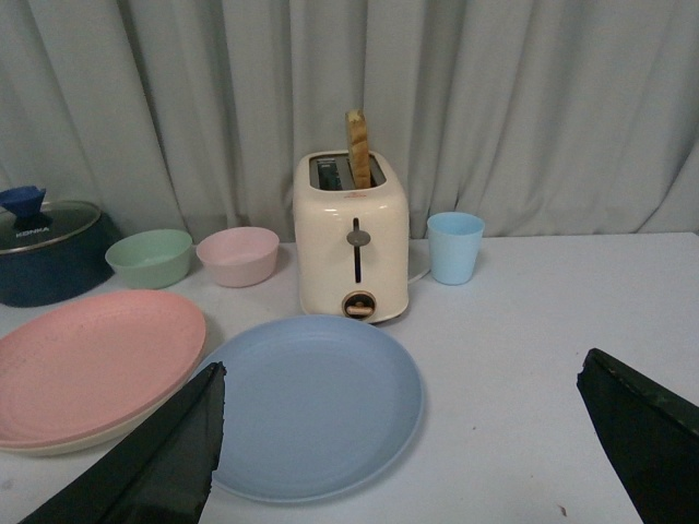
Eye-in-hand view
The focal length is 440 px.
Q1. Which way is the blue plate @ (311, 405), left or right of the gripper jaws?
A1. Left, I think.

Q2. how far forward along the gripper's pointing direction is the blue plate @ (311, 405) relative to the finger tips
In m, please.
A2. I'd say 0.225 m.

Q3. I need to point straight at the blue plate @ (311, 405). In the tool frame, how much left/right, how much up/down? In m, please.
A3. Shift 0.046 m to the left and 0.261 m down.

